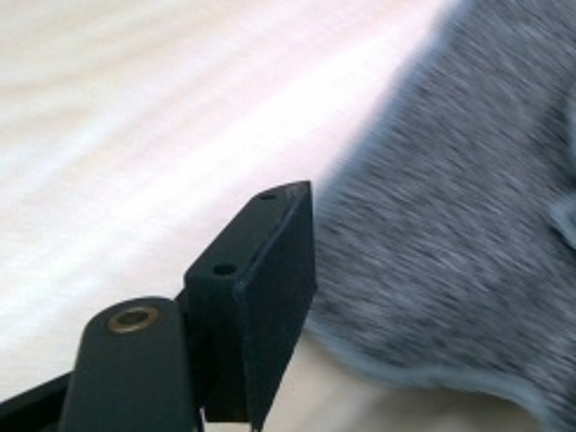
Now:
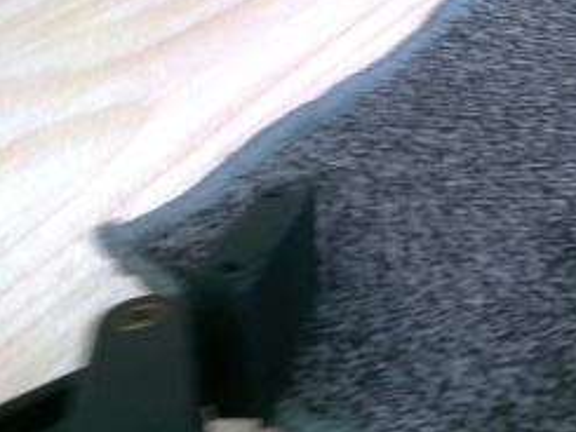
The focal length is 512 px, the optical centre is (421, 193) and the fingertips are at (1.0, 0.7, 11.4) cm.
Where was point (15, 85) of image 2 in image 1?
out of view
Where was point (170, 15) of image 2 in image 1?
[105, 45]
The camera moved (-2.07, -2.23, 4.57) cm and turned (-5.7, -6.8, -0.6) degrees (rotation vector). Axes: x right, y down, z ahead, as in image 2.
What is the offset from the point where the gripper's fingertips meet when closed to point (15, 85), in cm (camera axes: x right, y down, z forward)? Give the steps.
In image 1: out of view, so can't triangulate
Depth ≈ 12.0 cm
Right of the camera = (x - centre x) * depth / focal length = (15 - 421) * 12.0 / 512 = -9.5 cm
Down from the camera = (y - centre y) * depth / focal length = (85 - 193) * 12.0 / 512 = -2.5 cm
Offset = (right, down, depth) - fingertips = (-9.5, -2.5, 12.0) - (1.0, 0.7, 11.4) = (-10.5, -3.2, 0.6) cm
Between the fingers? no
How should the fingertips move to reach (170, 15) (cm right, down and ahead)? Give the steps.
In image 1: (105, 45)
Lens distortion: small
Corrected for the turn = (105, 45) rotated by (5.7, 6.8, 0.6) degrees = (176, -4)
Disparity in y = -4 - 15 = -19 px
Pixels from centre = -4 - 193 = -197 px
Depth = (focal length * move down - pixels from centre * move ahead) / disparity = (512 * (-2.23) - (-197) * 4.57) / (-19) = (-1141.76 - (-900.29)) / (-19) = -241.47 / (-19) = 12.7 cm
Right of the camera = (x - centre x) * depth / focal length = (170 - 421) * 12.7 / 512 = -6.2 cm
Down from the camera = (y - centre y) * depth / focal length = (15 - 193) * 12.7 / 512 = -4.4 cm
Offset = (right, down, depth) - fingertips = (-6.2, -4.4, 12.7) - (1.0, 0.7, 11.4) = (-7.2, -5.1, 1.3) cm
Between the fingers? no
